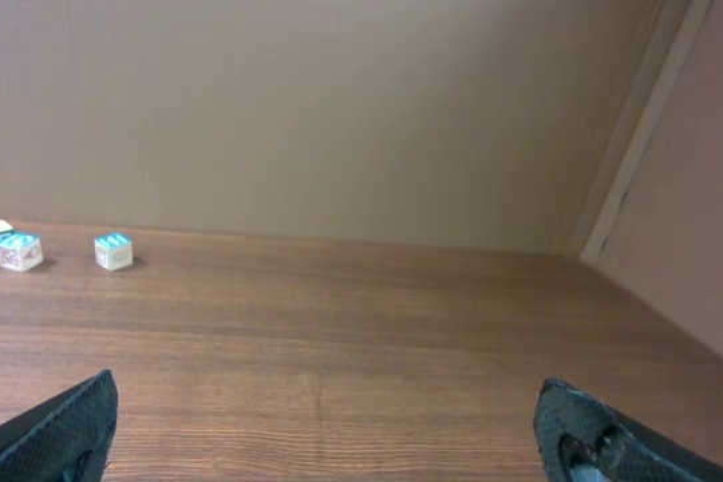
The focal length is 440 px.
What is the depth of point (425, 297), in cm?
53.9
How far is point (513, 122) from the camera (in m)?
0.630
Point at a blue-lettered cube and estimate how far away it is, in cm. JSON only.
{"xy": [114, 251], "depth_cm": 49.1}
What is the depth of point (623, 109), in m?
0.646
